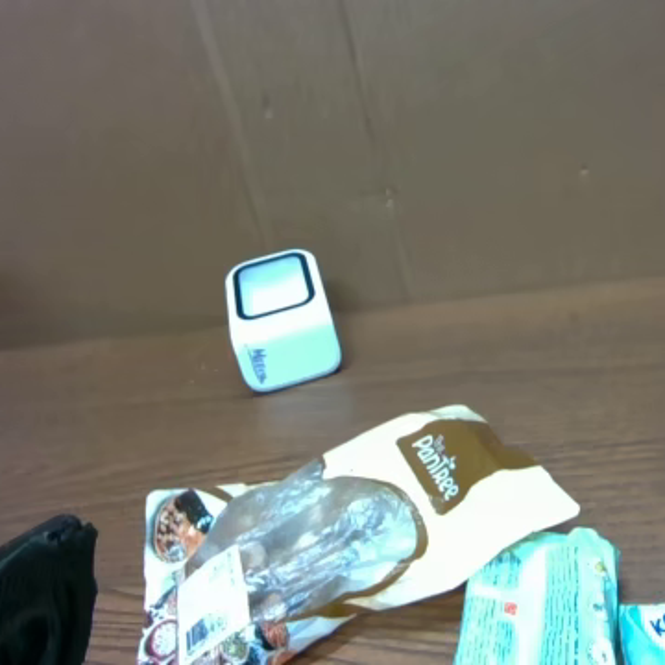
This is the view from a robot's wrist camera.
The lateral offset of the teal tissue packet seen at (540,593) from the gripper fingertips is 5.7 centimeters right.
The TCP must translate sideways to align with the brown label seen at (455,453), by 2.5 centimeters right.
The forward offset of the teal tissue packet seen at (540,593) from the gripper's fingertips along the tool axis is 12.0 centimeters.
